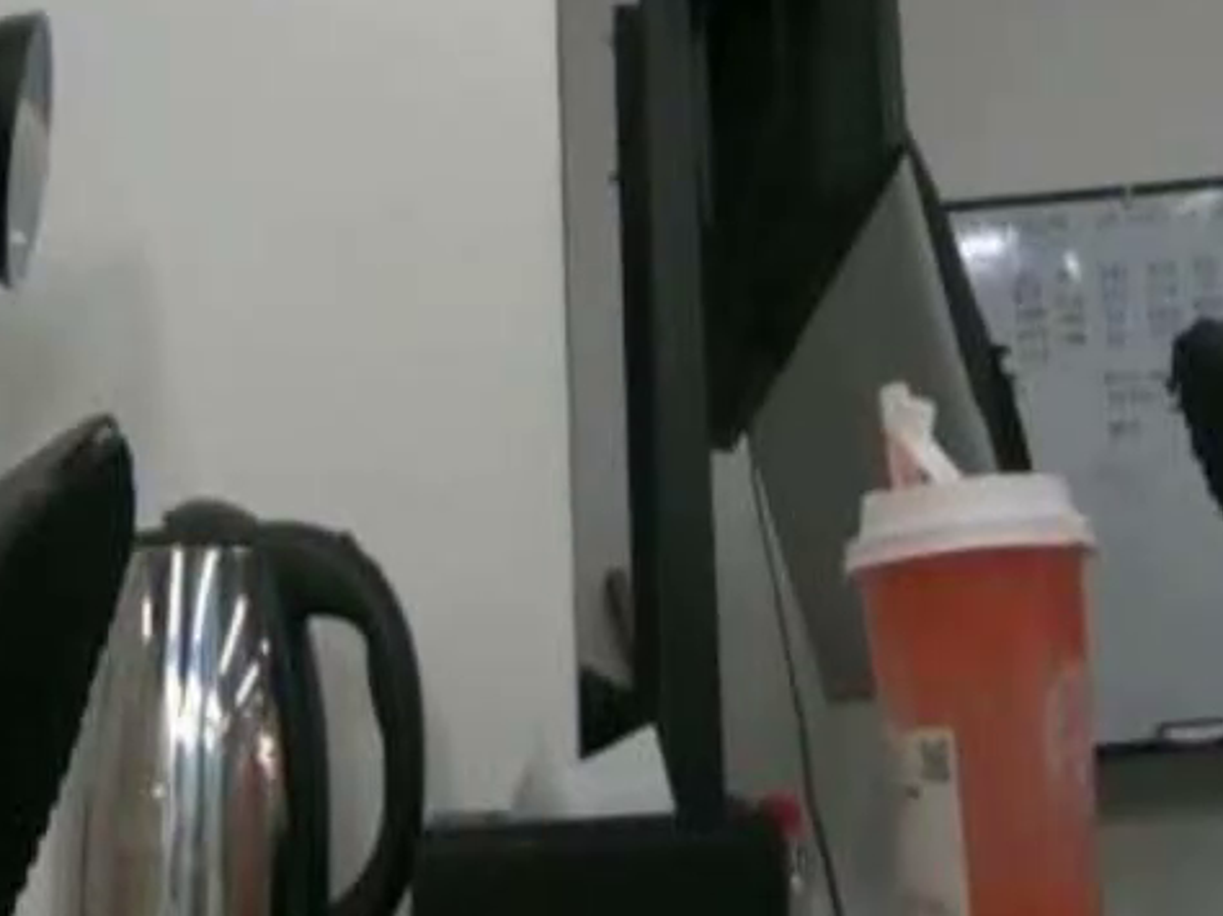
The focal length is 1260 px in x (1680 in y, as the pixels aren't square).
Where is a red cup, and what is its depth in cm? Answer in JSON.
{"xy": [968, 571], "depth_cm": 42.5}
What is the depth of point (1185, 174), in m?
2.821
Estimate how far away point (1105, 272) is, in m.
2.678
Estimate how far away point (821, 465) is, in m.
1.925
